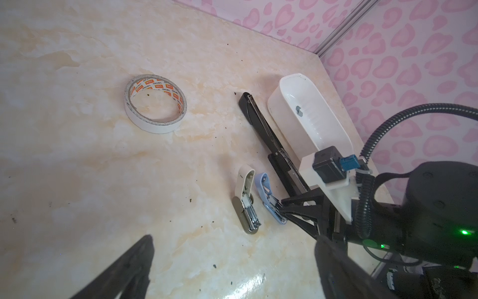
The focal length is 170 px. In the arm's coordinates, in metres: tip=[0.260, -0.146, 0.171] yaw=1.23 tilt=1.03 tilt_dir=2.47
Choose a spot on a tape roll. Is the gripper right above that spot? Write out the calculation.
Tape roll: at (142, 82)
Going straight down, the gripper lands at: (171, 245)
Error right in the picture ≈ -0.084 m
Error up in the picture ≈ 0.216 m
Picture right, in the arm's axes = (cos(yaw), sin(yaw)) = (cos(1.23), sin(1.23)) = (0.334, 0.942)
Picture up, in the arm's axes = (-sin(yaw), cos(yaw)) = (-0.942, 0.334)
Move = error right × picture right + error up × picture up = -0.084 × (0.334, 0.942) + 0.216 × (-0.942, 0.334) = (-0.232, -0.007) m
Target = tip + move = (0.260, -0.146) + (-0.232, -0.007) = (0.028, -0.153) m
Distance to move = √((-0.232)² + (-0.007)²) = 0.232 m
Lined up (within 0.02 m)? 0.232 ≥ 0.02, so no
